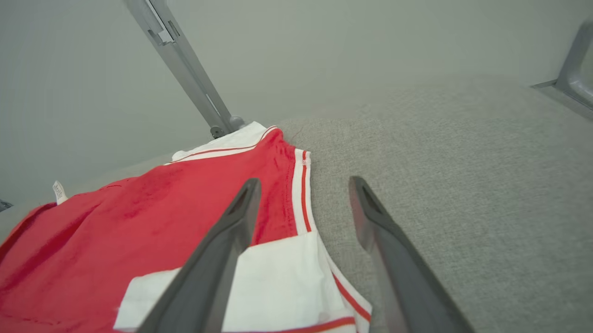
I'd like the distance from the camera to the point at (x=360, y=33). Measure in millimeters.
Roughly 518 millimeters

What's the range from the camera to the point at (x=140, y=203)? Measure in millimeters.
Roughly 261 millimeters

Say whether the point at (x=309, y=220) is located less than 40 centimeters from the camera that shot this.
Yes

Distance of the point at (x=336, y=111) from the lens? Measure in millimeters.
Roughly 313 millimeters

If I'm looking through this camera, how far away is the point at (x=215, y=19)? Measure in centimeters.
Roughly 49.1 centimeters

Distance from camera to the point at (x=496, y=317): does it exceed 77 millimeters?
Yes

